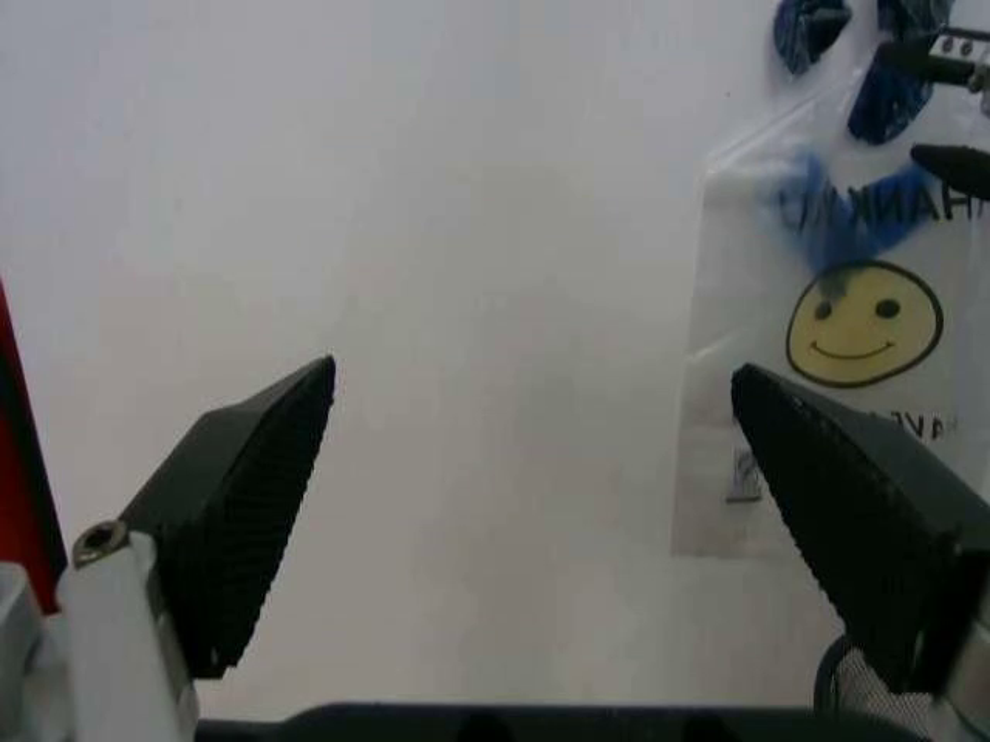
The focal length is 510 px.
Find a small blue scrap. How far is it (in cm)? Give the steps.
Pixel: (809, 39)
Edge pixels: (774, 37), (837, 37)
Size in the image = 837 - 774 = 63 px
Physical size ≈ 4.8 cm
Depth = focal length · physical size / size in the image = 510 · 4.8 / 63 = 38.9 cm
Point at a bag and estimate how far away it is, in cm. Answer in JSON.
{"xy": [840, 274], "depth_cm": 43.0}
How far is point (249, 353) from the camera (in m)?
0.465
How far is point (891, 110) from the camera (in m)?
0.400
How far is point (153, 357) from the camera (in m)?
0.470
